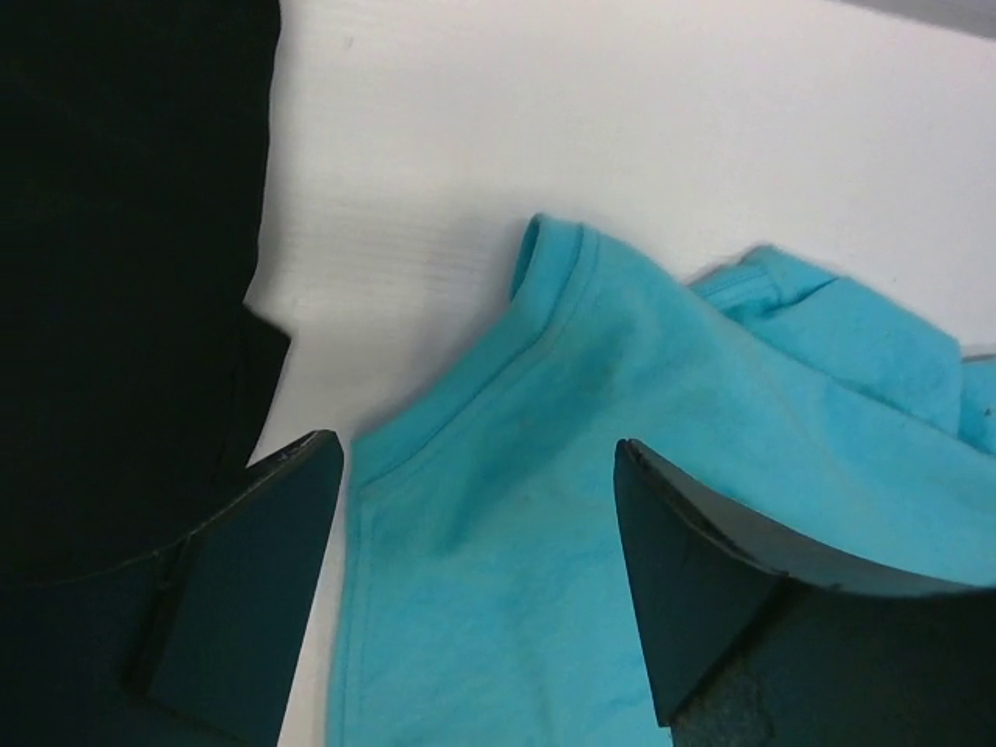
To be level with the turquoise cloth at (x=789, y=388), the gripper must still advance 90 mm.
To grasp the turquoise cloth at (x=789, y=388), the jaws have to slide right.
